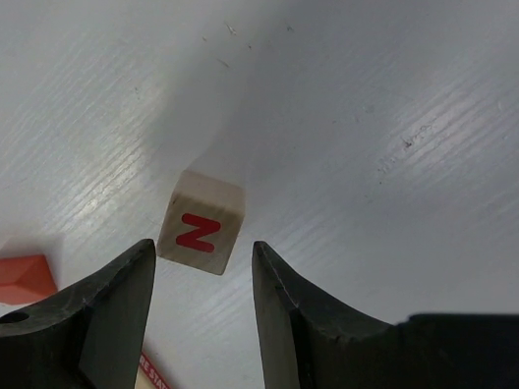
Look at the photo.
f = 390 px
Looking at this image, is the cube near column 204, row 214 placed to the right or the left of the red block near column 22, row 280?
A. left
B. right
B.
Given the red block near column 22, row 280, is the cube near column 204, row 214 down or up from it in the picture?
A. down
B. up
B.
